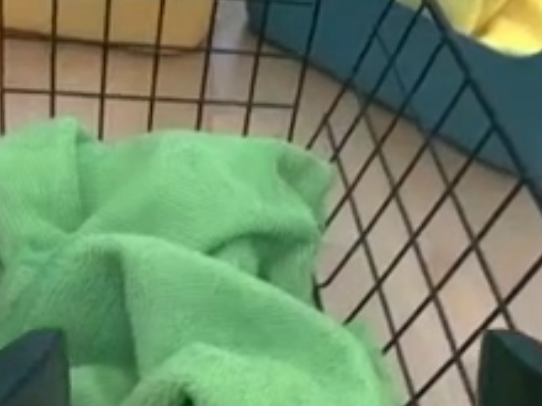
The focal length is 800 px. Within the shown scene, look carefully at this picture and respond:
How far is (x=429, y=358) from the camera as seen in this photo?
354 mm

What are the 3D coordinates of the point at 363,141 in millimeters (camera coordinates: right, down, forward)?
(52, -35, 463)

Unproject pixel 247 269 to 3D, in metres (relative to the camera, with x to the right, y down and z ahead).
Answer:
(-0.009, 0.024, 0.282)

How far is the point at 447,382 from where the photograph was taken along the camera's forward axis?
13.56 inches

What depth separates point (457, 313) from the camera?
375 mm

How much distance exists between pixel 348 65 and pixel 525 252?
0.153 metres

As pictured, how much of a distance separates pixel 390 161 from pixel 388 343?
13.5cm

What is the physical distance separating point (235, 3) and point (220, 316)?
0.339 m

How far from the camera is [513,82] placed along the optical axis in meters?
0.421

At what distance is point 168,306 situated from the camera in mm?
252

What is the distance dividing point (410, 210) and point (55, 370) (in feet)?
1.139

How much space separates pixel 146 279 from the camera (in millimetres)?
253

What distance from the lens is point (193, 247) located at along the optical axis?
0.271 meters

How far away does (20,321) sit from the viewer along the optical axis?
0.259m

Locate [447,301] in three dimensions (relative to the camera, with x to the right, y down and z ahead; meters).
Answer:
(0.082, 0.046, 0.381)

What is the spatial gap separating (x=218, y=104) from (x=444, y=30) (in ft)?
0.462

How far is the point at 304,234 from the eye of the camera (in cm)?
30.2

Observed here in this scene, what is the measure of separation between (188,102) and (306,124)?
0.256ft
